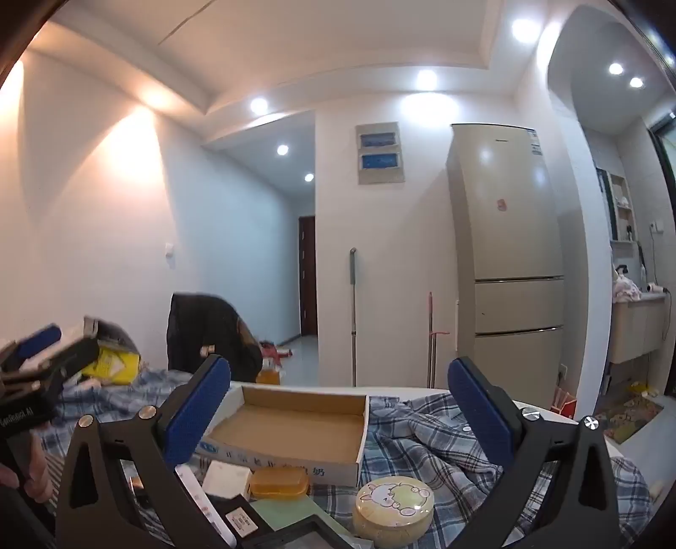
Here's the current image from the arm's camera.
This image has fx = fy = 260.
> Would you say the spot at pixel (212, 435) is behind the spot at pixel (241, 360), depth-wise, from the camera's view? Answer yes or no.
No.
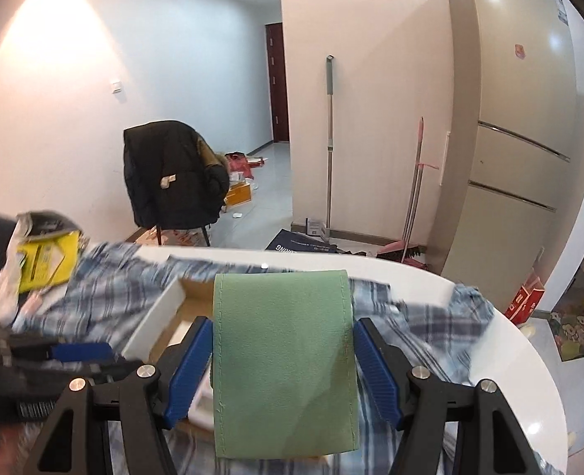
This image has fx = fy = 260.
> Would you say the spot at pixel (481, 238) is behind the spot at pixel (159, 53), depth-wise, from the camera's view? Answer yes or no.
No.
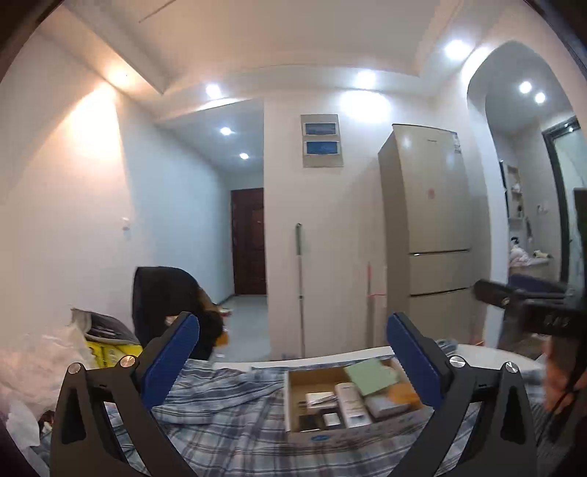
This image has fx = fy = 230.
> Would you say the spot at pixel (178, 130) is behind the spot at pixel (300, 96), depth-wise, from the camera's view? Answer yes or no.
Yes.
